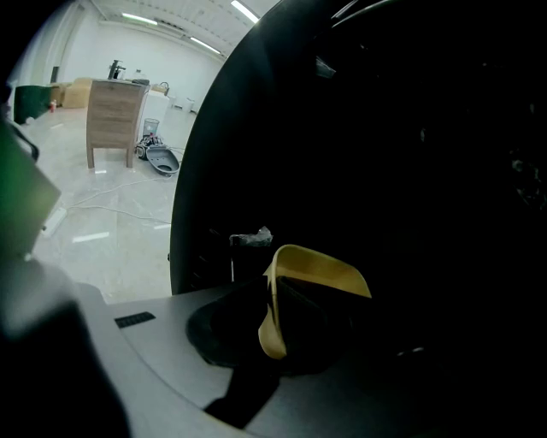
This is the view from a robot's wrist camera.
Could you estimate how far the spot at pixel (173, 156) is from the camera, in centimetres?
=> 114.7 centimetres.
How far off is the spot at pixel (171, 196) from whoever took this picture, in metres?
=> 0.932 metres.
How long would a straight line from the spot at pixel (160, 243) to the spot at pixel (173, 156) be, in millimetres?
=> 1054 millimetres.
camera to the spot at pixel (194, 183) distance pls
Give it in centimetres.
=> 10.9 centimetres.
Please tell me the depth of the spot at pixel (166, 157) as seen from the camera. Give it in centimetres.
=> 110.3 centimetres.
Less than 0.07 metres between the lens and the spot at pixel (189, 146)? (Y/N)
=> N.
